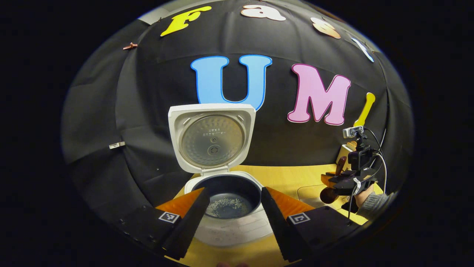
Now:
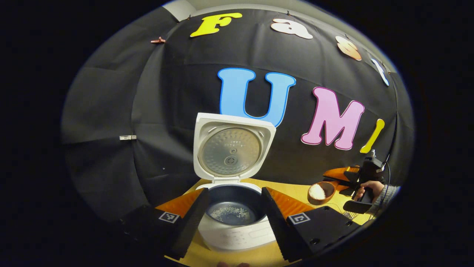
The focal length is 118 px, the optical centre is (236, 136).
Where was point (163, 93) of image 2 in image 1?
[142, 94]
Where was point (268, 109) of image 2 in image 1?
[247, 91]
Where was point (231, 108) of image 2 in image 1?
[209, 96]
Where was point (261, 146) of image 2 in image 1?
[243, 130]
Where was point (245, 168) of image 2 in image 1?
[232, 156]
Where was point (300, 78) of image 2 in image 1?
[276, 57]
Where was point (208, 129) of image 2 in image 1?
[183, 121]
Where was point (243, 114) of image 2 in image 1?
[222, 100]
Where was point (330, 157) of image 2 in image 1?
[322, 133]
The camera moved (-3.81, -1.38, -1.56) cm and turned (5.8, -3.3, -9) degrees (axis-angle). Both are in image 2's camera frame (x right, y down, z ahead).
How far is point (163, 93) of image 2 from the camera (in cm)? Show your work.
In image 1: (142, 94)
Lens distortion: too large to triangulate
Depth by eye ≈ 52.7 cm
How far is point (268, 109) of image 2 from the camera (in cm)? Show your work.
In image 1: (247, 91)
Lens distortion: too large to triangulate
Depth by eye ≈ 47.5 cm
